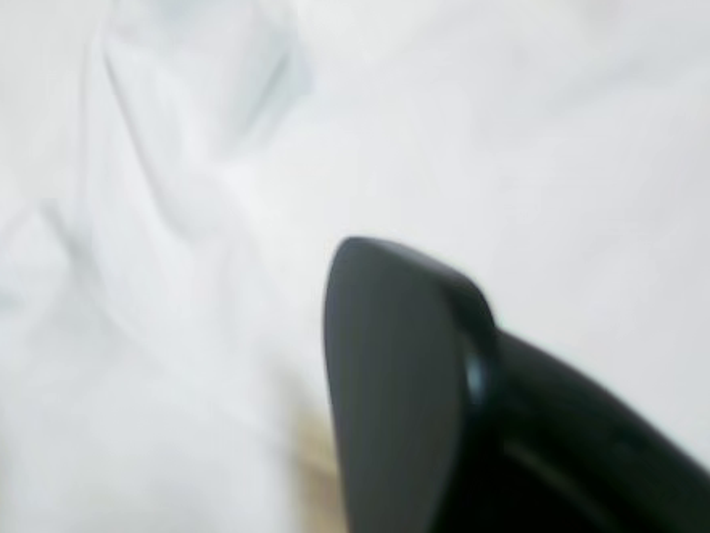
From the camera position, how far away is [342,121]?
0.759 ft

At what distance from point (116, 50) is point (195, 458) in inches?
5.04

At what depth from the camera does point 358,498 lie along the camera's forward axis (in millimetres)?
100

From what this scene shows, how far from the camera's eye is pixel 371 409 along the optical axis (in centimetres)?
10.1

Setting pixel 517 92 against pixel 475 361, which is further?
pixel 517 92

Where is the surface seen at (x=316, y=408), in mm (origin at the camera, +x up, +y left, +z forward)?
(-32, 9, 201)

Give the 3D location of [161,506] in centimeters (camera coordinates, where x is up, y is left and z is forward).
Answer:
(-5.6, 4.4, 19.8)

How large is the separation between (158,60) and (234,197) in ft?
0.18

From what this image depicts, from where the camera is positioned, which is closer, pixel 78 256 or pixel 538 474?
pixel 538 474

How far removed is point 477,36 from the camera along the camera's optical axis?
232 mm

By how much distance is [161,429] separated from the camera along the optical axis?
0.21 meters

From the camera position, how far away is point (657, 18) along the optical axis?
223mm

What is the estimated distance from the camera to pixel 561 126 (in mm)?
216

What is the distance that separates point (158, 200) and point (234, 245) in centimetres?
3.0

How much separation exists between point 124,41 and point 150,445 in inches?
4.88

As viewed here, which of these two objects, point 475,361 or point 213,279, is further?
point 213,279

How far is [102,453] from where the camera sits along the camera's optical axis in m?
0.21

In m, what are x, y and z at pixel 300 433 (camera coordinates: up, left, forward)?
(-0.037, 0.012, 0.199)

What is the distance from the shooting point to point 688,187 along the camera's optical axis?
0.20m
